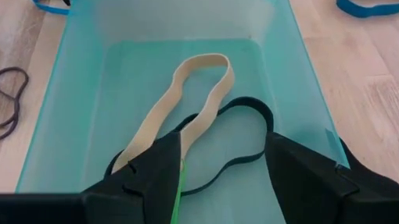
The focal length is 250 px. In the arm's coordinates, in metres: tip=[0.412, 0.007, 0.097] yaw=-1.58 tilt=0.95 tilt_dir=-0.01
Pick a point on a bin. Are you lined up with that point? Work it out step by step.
Bin: pixel (180, 35)
Where the gripper would land, going straight down: (211, 197)
Gap right in the picture ≈ -0.030 m
Gap up in the picture ≈ 0.166 m
Picture right, in the arm's axes = (cos(yaw), sin(yaw)) = (cos(-1.58), sin(-1.58)) = (-0.009, -1.000)
Picture up, in the arm's axes = (-sin(yaw), cos(yaw)) = (1.000, -0.009)
Move = gap right * picture right + gap up * picture up = -0.030 * (-0.009, -1.000) + 0.166 * (1.000, -0.009) = (0.166, 0.029) m
Goal = tip + move = (0.412, 0.007) + (0.166, 0.029) = (0.578, 0.036) m
Distance to move = sqrt(0.166^2 + 0.029^2) = 0.169 m
Lined up (within 0.02 m)? 0.169 >= 0.02, so no
